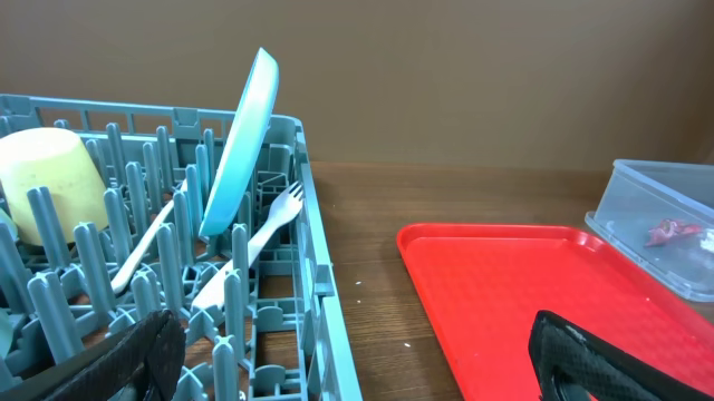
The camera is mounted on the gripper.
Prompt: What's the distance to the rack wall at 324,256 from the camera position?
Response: 23.6cm

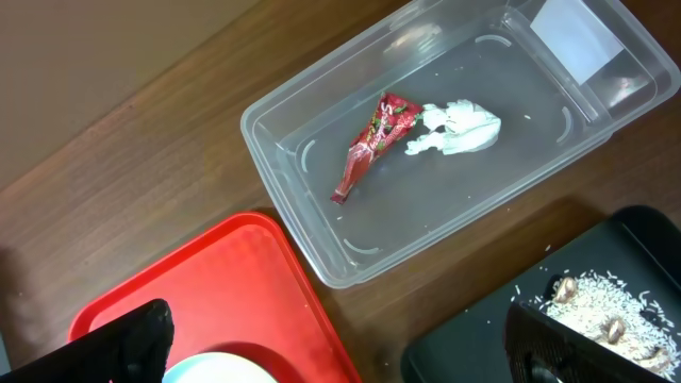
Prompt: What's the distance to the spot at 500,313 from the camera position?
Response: 34.0cm

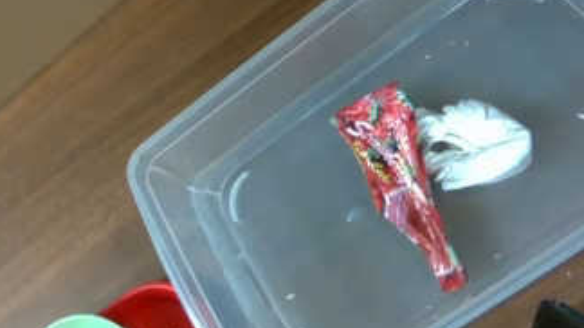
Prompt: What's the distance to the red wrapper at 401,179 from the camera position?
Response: 38.2cm

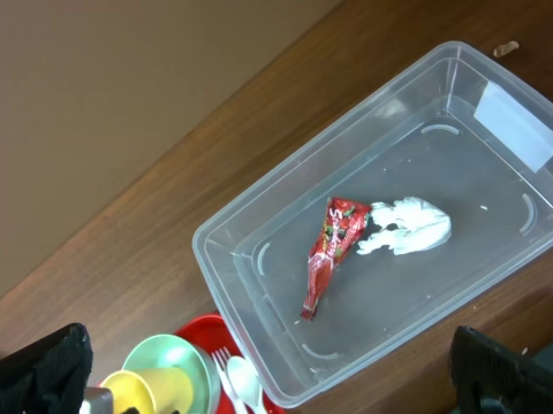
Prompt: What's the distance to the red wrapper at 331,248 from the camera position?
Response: 40.1cm

